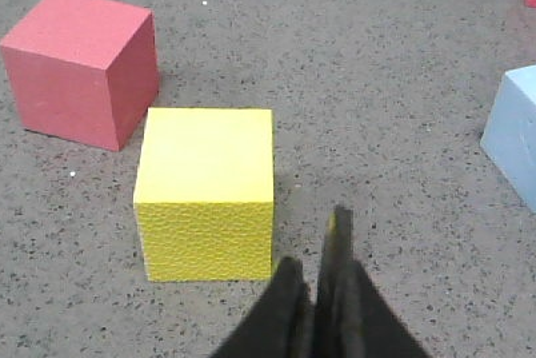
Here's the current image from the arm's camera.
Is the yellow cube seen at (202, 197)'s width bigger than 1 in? yes
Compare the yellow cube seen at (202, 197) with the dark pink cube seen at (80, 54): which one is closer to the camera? the yellow cube
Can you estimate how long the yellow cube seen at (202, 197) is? about 8 cm
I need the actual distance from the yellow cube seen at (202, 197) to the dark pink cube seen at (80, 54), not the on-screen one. about 12 cm
